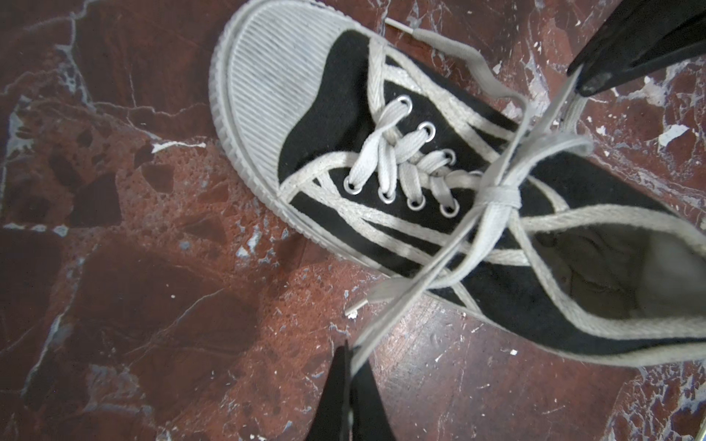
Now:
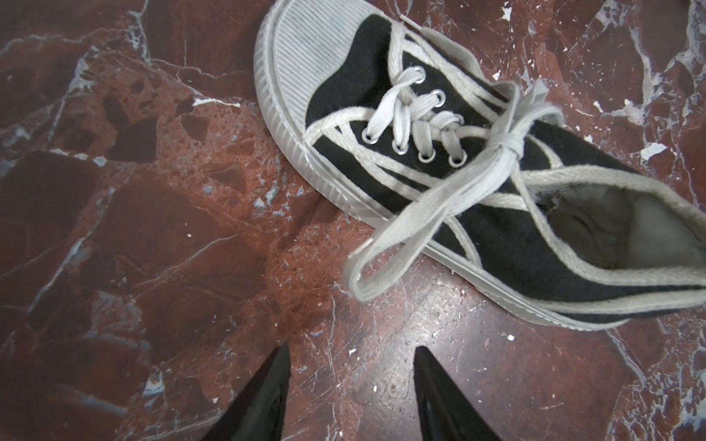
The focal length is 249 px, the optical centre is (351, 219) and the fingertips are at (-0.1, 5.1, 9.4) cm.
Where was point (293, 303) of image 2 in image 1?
[291, 349]
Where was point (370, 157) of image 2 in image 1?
[356, 212]
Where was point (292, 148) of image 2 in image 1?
[268, 203]
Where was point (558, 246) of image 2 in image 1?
[564, 304]
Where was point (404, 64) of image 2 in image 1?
[386, 97]
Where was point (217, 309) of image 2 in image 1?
[213, 366]
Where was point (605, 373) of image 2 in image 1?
[607, 373]
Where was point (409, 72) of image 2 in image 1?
[393, 107]
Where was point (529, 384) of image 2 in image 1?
[532, 393]
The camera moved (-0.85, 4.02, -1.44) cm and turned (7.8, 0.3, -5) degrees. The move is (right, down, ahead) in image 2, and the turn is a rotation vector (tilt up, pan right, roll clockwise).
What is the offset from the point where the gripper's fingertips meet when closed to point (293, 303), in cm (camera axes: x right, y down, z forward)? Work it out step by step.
Same point in image 1: (291, 349)
Lens distortion: small
With the camera's turn undone = (291, 349) rotated by (-7.8, -0.3, 5) degrees = (271, 389)
Disparity in y = 389 - 303 = 86 px
Pixels from centre = 389 - 219 = 170 px
Depth = (focal length × move down - pixels from centre × move ahead) / disparity = (249 × 4.02 - 170 × (-1.44)) / 86 = (1000.98 - (-244.8)) / 86 = 1245.78 / 86 = 14.5 cm
Right of the camera ≈ -3.3 cm
Down from the camera ≈ 4.5 cm
From the fingertips = (right, down, depth) - fingertips = (-3.3, 4.5, 14.5) - (-0.1, 5.1, 9.4) = (-3.2, -0.6, 5.1) cm
Between the fingers? no
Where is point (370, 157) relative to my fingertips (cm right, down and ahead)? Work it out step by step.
Same point in image 1: (356, 212)
Lens distortion: small
With the camera's turn undone = (356, 212) rotated by (-7.8, -0.3, 5) degrees = (354, 246)
Disparity in y = 246 - 157 = 89 px
Pixels from centre = 246 - 219 = 27 px
Depth = (focal length × move down - pixels from centre × move ahead) / disparity = (249 × 4.02 - 27 × (-1.44)) / 89 = (1000.98 - (-38.88)) / 89 = 1039.86 / 89 = 11.7 cm
Right of the camera ≈ 0.9 cm
Down from the camera ≈ -2.7 cm
From the fingertips = (right, down, depth) - fingertips = (0.9, -2.7, 11.7) - (-0.1, 5.1, 9.4) = (1.0, -7.8, 2.3) cm
Between the fingers? no
